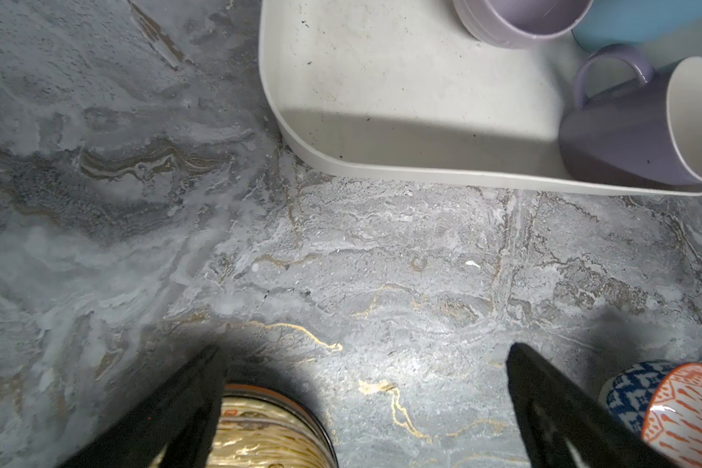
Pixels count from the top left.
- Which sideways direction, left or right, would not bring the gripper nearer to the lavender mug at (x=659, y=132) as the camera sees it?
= left
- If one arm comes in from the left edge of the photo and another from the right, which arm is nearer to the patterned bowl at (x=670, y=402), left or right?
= right
